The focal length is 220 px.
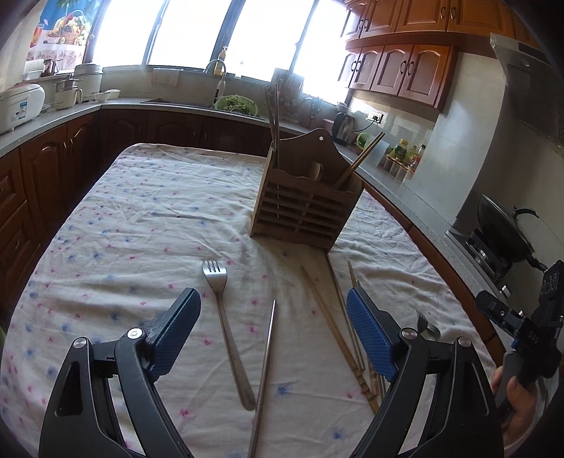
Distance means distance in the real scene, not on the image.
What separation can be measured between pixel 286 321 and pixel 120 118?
4.664 feet

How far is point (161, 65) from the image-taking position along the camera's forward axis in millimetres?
1313

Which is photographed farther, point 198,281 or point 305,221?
point 305,221

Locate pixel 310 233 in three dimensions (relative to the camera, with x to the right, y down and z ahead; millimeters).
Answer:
(64, 3, 351)

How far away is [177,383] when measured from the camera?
0.142 m

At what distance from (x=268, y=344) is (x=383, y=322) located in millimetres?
156

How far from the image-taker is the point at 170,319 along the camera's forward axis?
0.264ft

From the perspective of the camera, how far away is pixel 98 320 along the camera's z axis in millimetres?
154

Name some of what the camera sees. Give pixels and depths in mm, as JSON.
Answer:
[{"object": "table", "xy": [148, 197], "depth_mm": 345}, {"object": "wooden holder", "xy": [303, 208], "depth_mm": 321}]

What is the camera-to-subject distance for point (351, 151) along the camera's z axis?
128.4 centimetres

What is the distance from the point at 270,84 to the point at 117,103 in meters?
1.120

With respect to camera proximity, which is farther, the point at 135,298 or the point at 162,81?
the point at 162,81

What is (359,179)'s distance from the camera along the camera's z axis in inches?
12.37

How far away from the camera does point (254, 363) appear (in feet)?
0.599

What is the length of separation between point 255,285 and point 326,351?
0.390 ft

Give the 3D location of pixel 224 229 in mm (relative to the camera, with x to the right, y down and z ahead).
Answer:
(-74, -2, 337)

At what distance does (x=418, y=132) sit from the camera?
3.565 ft

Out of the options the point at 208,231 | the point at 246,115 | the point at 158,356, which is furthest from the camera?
the point at 246,115
